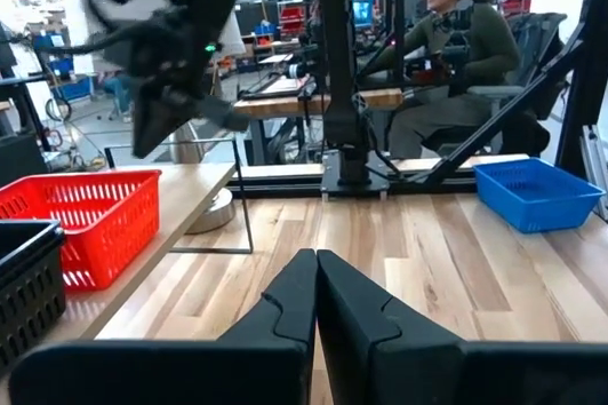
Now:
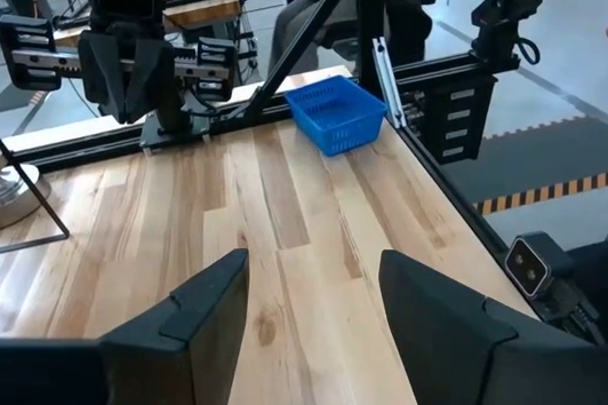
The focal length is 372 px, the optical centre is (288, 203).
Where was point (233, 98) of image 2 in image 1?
[410, 167]
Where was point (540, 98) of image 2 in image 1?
out of view
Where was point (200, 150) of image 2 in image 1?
[376, 205]
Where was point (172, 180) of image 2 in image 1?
[349, 225]
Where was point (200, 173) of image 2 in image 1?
[378, 224]
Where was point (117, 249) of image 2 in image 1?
hidden
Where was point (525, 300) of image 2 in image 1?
out of view
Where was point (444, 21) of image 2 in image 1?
out of view
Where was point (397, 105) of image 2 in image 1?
out of view
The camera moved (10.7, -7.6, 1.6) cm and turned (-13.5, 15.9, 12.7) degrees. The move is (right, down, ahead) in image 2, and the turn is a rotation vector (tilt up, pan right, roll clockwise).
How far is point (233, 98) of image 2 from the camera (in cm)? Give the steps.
Same point in image 1: (410, 167)
Lens distortion: small
With the camera's turn undone = (410, 167) rotated by (13.5, -15.9, -12.7) degrees = (286, 63)
Disparity in x = 286 − 233 = 53 px
Pixels from centre = 286 − 288 = -2 px
Depth = (focal length × move right − pixels from centre × move ahead) / disparity = (372 × 10.7 − (-2) × 1.6) / 53 = (3980.4 − (-3.2)) / 53 = 3983.6 / 53 = 75.2 cm
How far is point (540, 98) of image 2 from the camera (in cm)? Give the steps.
Same point in image 1: out of view, so can't triangulate
Estimated depth ≈ 220.6 cm
